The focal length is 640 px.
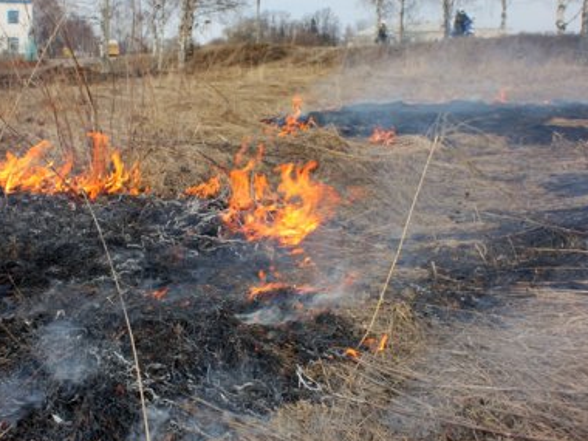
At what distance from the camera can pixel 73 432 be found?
2.53m

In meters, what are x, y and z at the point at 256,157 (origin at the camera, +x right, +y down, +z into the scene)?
(-0.49, -0.81, 8.27)

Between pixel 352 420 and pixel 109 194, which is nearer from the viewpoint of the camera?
pixel 352 420

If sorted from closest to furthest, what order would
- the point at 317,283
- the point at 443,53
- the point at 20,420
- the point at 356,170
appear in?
1. the point at 20,420
2. the point at 317,283
3. the point at 356,170
4. the point at 443,53

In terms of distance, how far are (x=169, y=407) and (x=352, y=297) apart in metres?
1.55

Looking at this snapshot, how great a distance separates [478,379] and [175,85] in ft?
23.9

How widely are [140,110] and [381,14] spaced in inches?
1092

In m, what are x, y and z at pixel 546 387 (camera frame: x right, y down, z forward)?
(1.15, 0.77, 2.99)

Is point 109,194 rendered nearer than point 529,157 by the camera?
Yes

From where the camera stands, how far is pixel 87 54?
20.2ft

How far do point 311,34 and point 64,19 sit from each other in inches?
1505

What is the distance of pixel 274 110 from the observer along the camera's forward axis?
40.9ft

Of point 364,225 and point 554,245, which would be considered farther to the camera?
point 364,225

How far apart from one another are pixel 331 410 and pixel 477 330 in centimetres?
117

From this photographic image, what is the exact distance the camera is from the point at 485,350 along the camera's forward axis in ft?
11.1

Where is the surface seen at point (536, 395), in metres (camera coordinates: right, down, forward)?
(1.08, 0.79, 2.94)

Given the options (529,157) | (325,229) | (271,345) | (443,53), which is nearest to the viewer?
(271,345)

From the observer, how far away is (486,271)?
4.51m

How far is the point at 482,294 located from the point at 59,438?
2673 millimetres

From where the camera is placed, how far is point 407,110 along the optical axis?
1231 centimetres

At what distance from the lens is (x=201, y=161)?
25.6 feet

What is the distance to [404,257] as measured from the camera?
488 centimetres

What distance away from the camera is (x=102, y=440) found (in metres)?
2.52
